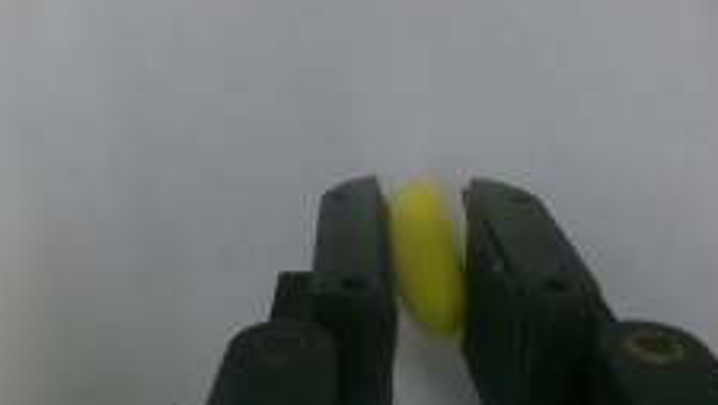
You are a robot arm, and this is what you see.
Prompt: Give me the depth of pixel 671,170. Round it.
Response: approximately 12 centimetres

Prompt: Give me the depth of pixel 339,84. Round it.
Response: approximately 13 centimetres

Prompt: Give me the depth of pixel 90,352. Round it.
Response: approximately 13 centimetres

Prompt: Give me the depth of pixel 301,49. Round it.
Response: approximately 14 centimetres

